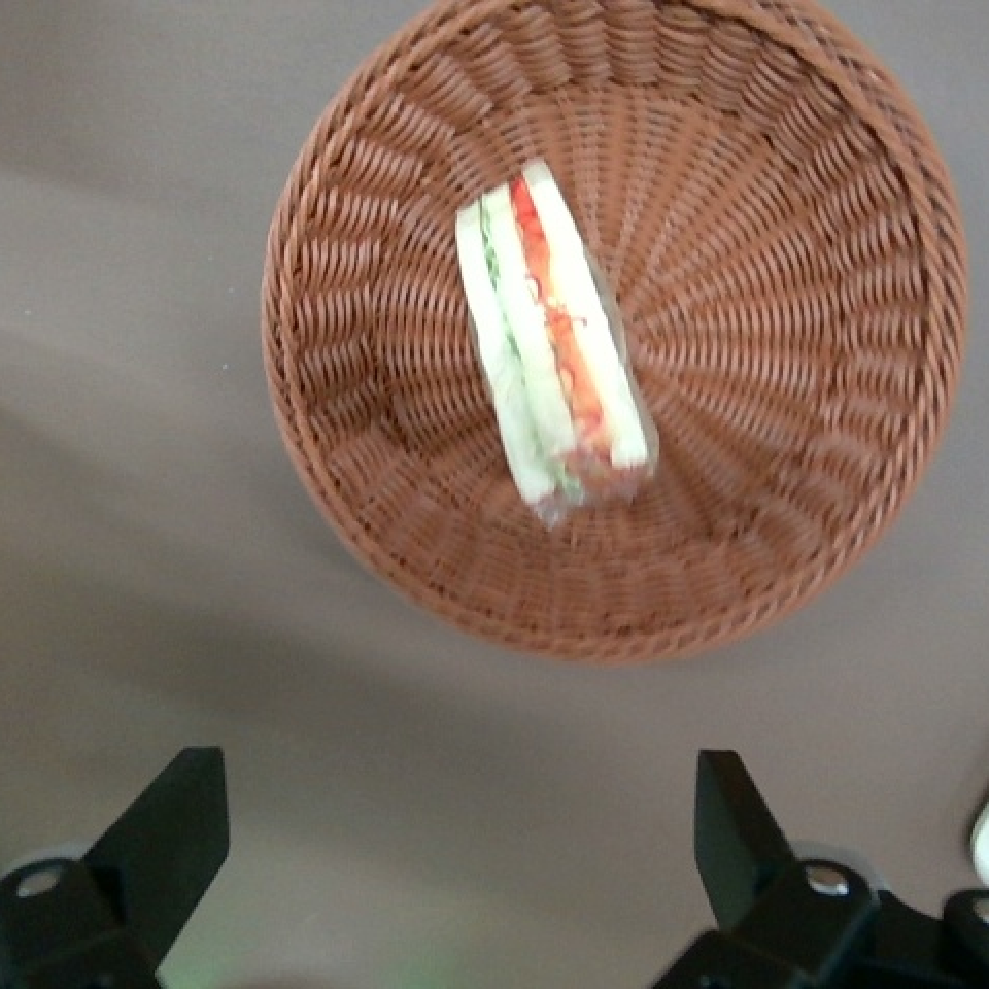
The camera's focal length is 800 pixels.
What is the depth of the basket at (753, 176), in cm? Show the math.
True size ≈ 28.8 cm
Opposite edges: (264, 331), (963, 331)
Size in the image = 963 - 264 = 699 px
Depth = focal length × true size / size in the image = 800 × 28.8 / 699 = 33.0 cm
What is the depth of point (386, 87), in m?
0.308
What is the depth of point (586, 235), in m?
0.357
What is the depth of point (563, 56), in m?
0.327
